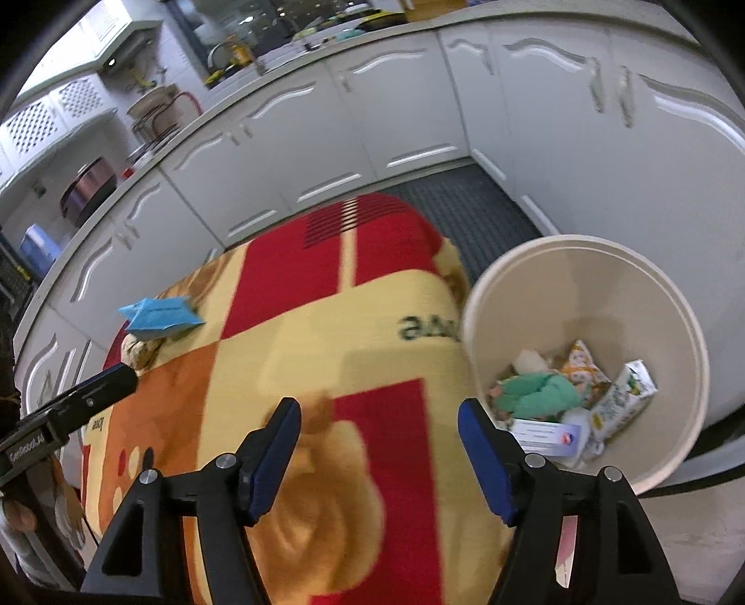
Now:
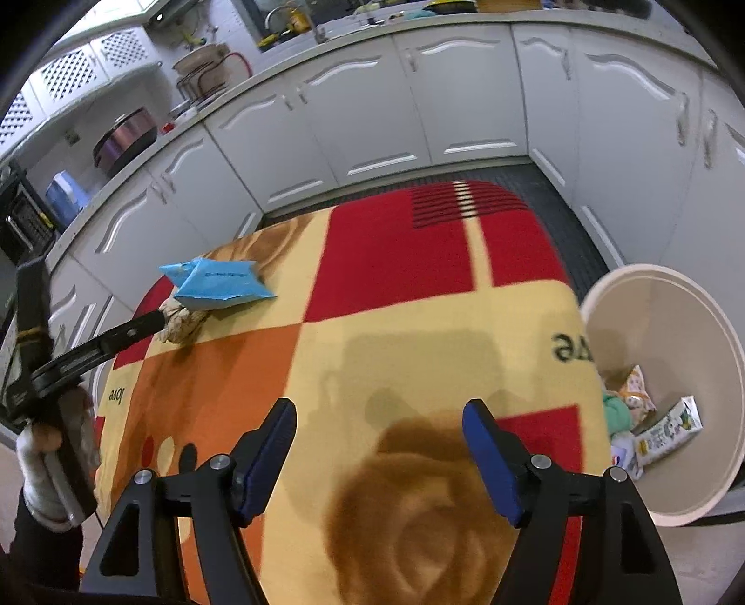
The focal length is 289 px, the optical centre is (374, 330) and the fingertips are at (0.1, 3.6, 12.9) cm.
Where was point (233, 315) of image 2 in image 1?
[177, 341]
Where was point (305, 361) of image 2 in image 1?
[220, 371]
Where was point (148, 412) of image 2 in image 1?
[121, 434]
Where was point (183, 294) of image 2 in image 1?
[132, 328]
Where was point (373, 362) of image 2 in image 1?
[263, 363]
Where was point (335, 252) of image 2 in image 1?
[247, 278]
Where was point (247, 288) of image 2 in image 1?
[182, 318]
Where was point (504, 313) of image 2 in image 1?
[361, 306]
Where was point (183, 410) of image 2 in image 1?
[144, 427]
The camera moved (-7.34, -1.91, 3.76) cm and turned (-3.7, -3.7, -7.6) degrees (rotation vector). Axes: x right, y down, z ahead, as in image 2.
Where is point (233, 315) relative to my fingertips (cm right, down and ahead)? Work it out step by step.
Same point in image 1: (177, 341)
Lens distortion: too large to triangulate
Depth by eye ≈ 24.9 cm
Right of the camera ≈ -13.3 cm
Down from the camera ≈ -1.5 cm
From the fingertips = (right, down, depth) - fingertips = (-13.3, -1.5, 24.9) - (0.1, 3.6, 12.9) = (-13.4, -5.1, 12.0) cm
Between the fingers? no
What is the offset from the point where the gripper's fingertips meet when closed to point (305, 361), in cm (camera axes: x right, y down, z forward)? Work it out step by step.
Same point in image 1: (220, 371)
Lens distortion: too large to triangulate
Depth by eye ≈ 19.4 cm
Right of the camera = (x - centre x) × depth / focal length = (305 - 374) × 19.4 / 289 = -4.6 cm
Down from the camera = (y - centre y) × depth / focal length = (361 - 330) × 19.4 / 289 = 2.1 cm
From the fingertips = (right, down, depth) - fingertips = (-4.6, 2.1, 19.4) - (0.1, 3.6, 12.9) = (-4.7, -1.5, 6.5) cm
Between the fingers? no
